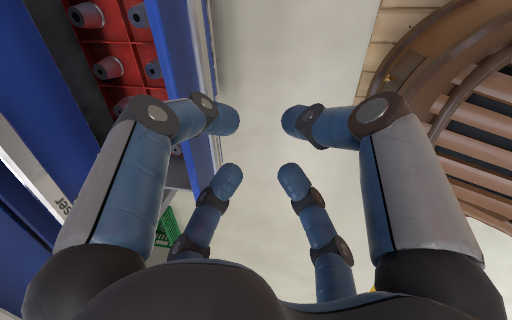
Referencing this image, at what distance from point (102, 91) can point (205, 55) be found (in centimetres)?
27.2

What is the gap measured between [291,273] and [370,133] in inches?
71.00

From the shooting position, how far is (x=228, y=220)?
4.541 feet

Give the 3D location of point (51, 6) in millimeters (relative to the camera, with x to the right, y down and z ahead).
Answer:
(-315, -236, 337)

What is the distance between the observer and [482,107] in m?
0.46

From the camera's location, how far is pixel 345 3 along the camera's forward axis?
0.65m

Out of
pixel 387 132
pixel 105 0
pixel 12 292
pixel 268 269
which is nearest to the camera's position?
pixel 387 132

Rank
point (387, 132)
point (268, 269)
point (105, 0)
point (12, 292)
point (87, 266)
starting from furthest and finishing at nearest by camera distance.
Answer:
point (268, 269), point (105, 0), point (12, 292), point (387, 132), point (87, 266)

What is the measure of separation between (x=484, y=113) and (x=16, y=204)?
2.516 ft

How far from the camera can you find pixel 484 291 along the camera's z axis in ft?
0.14

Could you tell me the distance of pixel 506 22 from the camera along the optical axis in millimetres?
403

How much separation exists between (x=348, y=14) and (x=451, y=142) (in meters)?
0.46

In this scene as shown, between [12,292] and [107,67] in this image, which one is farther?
[107,67]

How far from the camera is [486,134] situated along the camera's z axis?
46.6 centimetres

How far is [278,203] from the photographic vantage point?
121.2 cm

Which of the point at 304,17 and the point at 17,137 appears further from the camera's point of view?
the point at 304,17

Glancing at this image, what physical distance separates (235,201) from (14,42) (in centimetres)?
111.0

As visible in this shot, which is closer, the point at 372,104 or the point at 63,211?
the point at 372,104

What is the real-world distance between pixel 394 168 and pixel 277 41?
78.3 centimetres

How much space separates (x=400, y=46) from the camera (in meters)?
0.64

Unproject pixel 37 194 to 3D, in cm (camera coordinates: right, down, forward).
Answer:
(-22.3, 3.5, 22.4)

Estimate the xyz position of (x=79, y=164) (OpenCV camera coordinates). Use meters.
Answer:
(-0.242, 0.006, 0.301)

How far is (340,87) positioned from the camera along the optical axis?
0.79m
